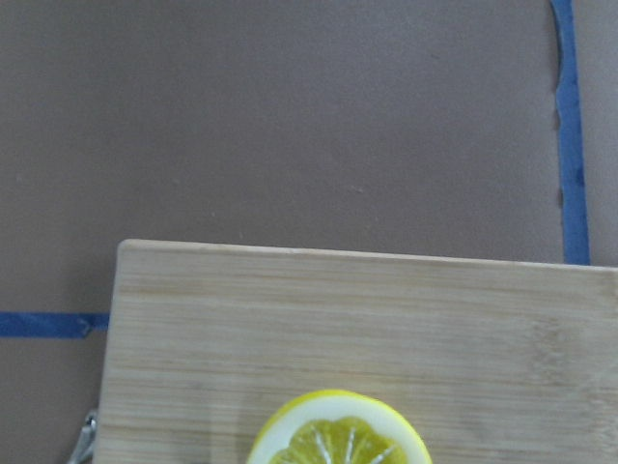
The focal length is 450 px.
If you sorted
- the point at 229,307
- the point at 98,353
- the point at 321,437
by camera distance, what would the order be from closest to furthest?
the point at 321,437 → the point at 229,307 → the point at 98,353

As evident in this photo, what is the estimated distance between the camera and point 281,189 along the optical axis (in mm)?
186

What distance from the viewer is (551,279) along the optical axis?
0.16 metres

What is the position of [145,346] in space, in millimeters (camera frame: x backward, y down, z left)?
(-156, 40, 57)

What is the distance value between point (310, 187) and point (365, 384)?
0.08m

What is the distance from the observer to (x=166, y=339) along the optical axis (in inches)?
6.15

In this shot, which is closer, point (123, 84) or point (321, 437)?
point (321, 437)

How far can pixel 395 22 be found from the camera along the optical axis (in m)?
0.20

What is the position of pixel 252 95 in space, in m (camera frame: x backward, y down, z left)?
(-0.193, -0.058, 0.025)

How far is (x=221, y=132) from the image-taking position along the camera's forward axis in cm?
19.0

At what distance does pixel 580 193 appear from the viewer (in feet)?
0.61

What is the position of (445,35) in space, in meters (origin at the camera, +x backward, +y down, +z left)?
(-0.196, -0.086, -0.060)

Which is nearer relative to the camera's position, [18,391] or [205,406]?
[205,406]

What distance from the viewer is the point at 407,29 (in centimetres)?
19.7

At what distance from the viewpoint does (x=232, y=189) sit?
0.19 meters

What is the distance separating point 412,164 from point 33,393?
0.585 feet

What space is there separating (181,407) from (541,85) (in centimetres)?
19.4

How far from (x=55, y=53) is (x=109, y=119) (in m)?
0.04

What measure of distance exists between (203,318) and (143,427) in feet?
0.14

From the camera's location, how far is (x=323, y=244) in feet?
0.60

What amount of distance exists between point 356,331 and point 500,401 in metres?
0.05

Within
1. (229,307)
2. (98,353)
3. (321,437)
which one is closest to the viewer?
(321,437)

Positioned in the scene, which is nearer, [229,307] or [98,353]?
[229,307]
